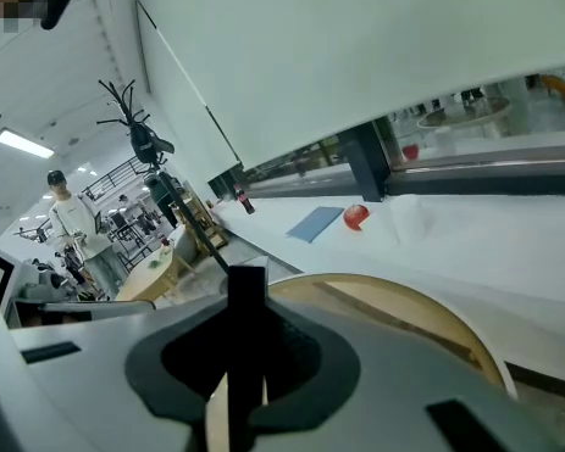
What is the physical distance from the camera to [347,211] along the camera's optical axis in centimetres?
58.4

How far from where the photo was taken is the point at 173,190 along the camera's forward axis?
41.76 inches

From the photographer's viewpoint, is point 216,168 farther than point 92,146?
No

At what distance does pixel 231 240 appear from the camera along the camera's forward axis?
217.4 centimetres

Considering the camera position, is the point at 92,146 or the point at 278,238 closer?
the point at 278,238

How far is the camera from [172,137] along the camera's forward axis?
2.320 meters

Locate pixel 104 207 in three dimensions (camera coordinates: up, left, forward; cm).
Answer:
(40.4, 509.5, 384.4)

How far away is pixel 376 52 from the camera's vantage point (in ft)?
0.961

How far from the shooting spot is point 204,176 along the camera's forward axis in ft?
7.744

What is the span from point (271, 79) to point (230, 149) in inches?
29.17

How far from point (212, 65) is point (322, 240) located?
0.983 metres

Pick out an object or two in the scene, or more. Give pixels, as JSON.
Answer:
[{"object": "thin dark bar", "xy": [245, 324]}]

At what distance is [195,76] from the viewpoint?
0.859 m

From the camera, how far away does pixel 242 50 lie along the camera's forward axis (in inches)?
20.36

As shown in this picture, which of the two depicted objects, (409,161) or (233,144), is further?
(233,144)

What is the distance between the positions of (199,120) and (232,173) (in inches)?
30.19

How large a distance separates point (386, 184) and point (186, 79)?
1.441 meters

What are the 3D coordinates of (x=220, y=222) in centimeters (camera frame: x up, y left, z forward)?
(4.1, 83.0, 237.7)
